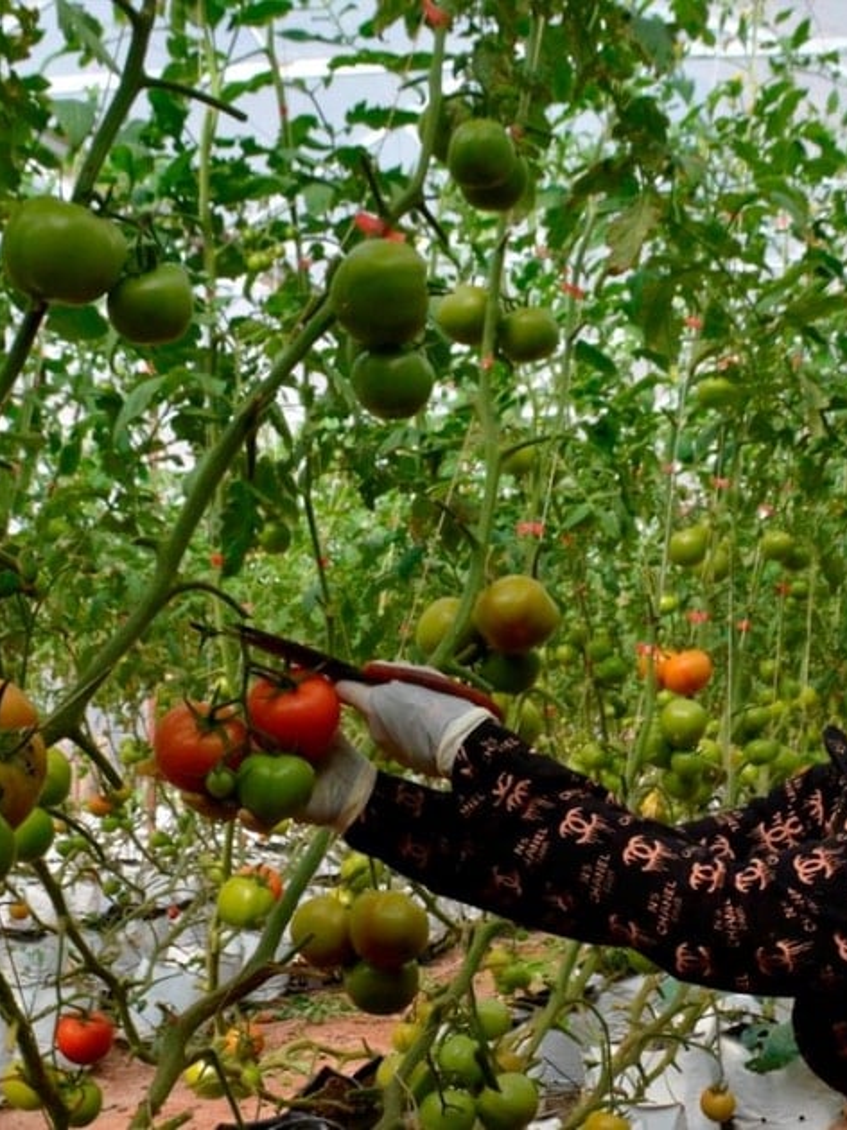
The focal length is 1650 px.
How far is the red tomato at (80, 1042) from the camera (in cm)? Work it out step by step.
Opposite edges: (53, 1039), (115, 1039)
Physical size ≈ 9.2 cm
Size in pixels = 115 - 53 = 62 px
Depth = focal length × physical size / size in pixels = 1650 × 9.2 / 62 = 244.8 cm
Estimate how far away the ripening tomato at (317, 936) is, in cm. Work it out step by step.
Opposite edges: (328, 892), (328, 970)
Physical size ≈ 6.2 cm
Size in pixels = 970 - 892 = 78 px
Depth = focal length × physical size / size in pixels = 1650 × 6.2 / 78 = 131.2 cm
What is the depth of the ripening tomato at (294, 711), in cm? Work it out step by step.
Opposite edges: (247, 717), (342, 717)
Physical size ≈ 6.3 cm
Size in pixels = 342 - 247 = 95 px
Depth = focal length × physical size / size in pixels = 1650 × 6.3 / 95 = 109.4 cm
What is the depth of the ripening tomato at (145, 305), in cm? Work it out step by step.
Opposite edges: (106, 304), (195, 304)
Physical size ≈ 5.2 cm
Size in pixels = 195 - 106 = 89 px
Depth = focal length × physical size / size in pixels = 1650 × 5.2 / 89 = 96.4 cm
